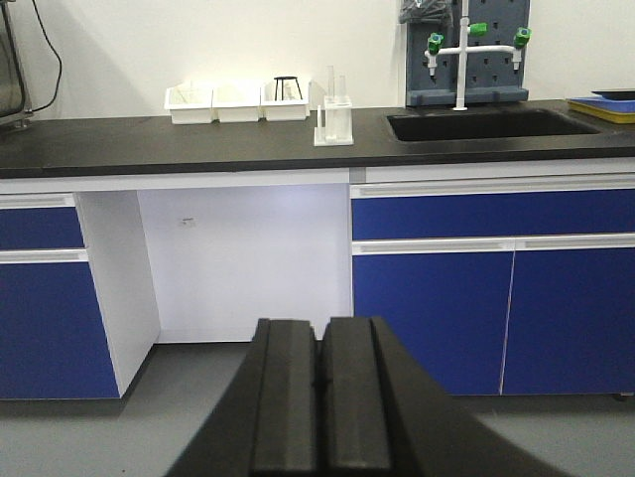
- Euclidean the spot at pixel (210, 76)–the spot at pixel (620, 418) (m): 1.6
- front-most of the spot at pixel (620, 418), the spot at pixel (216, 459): spot at pixel (216, 459)
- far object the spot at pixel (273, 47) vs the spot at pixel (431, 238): spot at pixel (273, 47)
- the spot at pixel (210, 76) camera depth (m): 1.8
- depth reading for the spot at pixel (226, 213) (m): 1.5
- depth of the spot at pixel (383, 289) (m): 1.2
